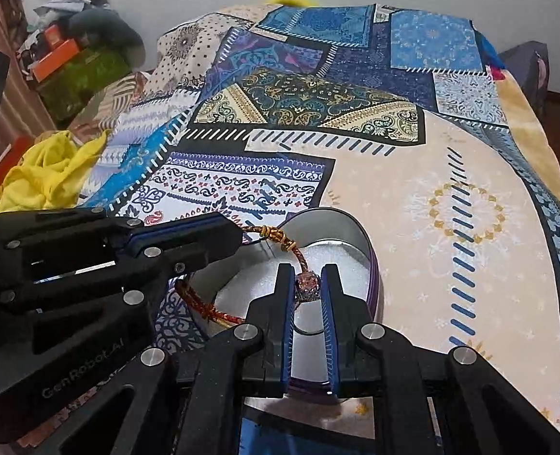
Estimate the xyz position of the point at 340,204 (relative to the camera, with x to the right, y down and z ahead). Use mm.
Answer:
(43, -16, 208)

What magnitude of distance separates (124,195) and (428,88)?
0.491 metres

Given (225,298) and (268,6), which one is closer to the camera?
(225,298)

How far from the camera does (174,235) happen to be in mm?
124

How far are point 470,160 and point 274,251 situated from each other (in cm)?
17.4

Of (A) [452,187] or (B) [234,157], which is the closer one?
(A) [452,187]

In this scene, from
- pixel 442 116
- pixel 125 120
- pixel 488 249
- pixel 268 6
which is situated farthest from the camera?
pixel 268 6

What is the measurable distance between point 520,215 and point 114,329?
8.94 inches

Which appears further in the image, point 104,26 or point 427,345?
point 104,26

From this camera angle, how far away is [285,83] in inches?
12.08

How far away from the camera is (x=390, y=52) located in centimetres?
49.7

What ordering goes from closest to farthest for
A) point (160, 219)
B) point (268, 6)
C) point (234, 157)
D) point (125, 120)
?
point (160, 219)
point (234, 157)
point (125, 120)
point (268, 6)

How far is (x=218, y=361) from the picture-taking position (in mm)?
70

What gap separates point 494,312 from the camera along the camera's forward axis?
12.2 centimetres

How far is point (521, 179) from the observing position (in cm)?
18.4

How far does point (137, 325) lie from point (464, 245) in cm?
17.1

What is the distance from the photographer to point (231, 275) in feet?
0.560

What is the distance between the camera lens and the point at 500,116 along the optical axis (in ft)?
1.185

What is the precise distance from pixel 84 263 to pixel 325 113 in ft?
0.786

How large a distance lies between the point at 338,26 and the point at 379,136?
20.32 inches

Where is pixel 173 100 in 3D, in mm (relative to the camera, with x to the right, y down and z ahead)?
(-196, -222, 478)

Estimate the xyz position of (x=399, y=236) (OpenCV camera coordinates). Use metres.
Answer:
(0.073, 0.007, 0.175)

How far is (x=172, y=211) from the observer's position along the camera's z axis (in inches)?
9.78
